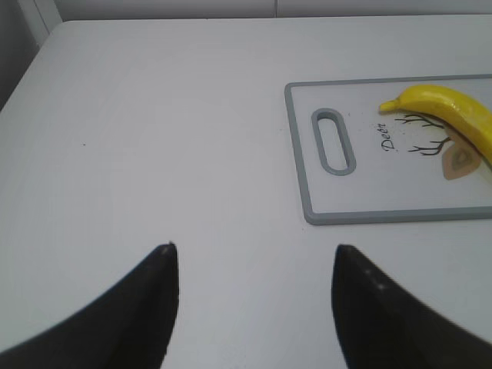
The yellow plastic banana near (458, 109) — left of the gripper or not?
nope

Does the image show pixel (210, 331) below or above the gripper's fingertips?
below

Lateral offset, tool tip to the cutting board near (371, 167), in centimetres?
13.5 cm to the right

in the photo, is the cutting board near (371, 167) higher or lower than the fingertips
higher

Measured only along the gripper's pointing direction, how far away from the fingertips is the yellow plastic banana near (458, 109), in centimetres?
approximately 34.0 cm

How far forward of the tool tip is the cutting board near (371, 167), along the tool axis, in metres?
approximately 0.301 m

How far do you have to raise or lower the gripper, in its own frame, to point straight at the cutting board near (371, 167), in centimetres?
7.0 cm down

